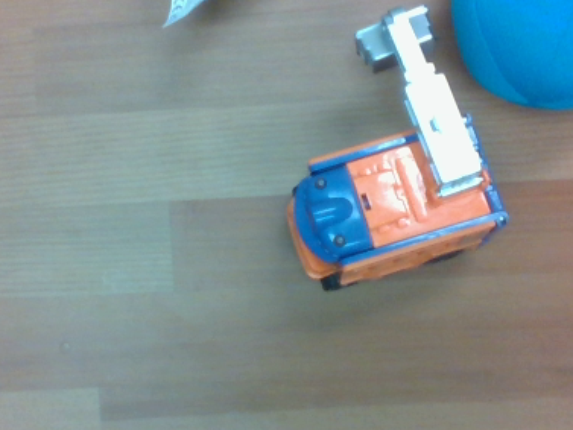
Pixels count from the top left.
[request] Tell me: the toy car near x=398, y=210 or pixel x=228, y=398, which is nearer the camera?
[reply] The toy car near x=398, y=210.
